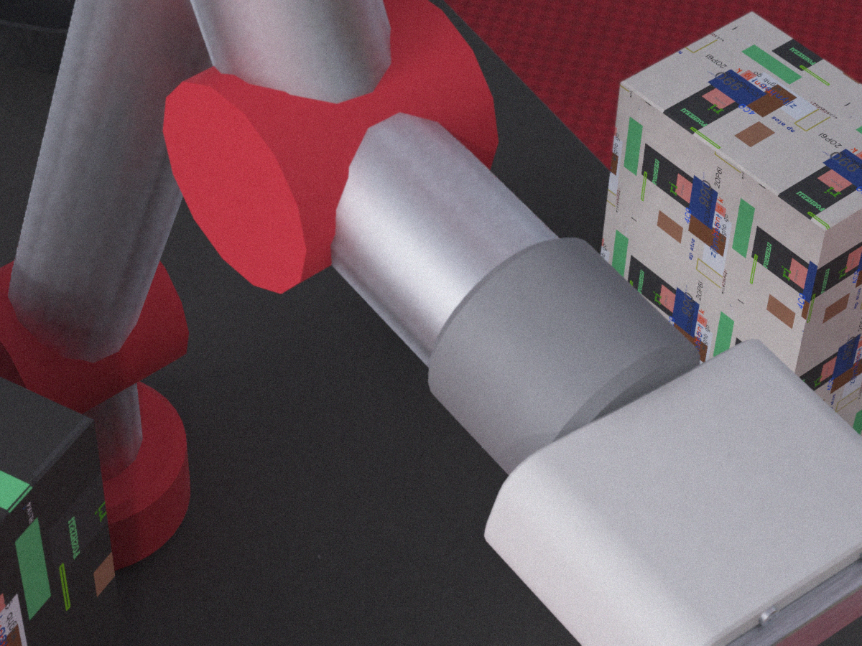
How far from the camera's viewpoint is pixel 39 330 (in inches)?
27.29

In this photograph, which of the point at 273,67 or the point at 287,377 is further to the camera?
the point at 287,377

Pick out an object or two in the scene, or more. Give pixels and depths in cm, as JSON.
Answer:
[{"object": "box", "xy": [746, 202], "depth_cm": 71.7}]

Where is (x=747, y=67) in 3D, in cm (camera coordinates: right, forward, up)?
(11.3, 74.8, 9.1)

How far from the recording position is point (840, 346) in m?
0.75

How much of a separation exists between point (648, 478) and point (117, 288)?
25.1cm

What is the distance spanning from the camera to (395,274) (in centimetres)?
50.3

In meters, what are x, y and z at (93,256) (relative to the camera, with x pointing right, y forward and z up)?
(-0.103, 0.642, 0.020)

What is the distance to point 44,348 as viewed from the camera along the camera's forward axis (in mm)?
701

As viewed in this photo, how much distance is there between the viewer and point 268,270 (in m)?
0.53

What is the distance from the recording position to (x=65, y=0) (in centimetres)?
101.5

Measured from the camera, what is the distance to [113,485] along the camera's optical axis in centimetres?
76.3

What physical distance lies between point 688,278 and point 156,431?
204 mm

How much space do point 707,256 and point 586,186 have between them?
193 millimetres

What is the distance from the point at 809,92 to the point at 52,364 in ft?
0.91

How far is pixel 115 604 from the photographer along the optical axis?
636 millimetres

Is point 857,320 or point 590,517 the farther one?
point 857,320

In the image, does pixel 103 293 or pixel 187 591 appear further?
pixel 187 591
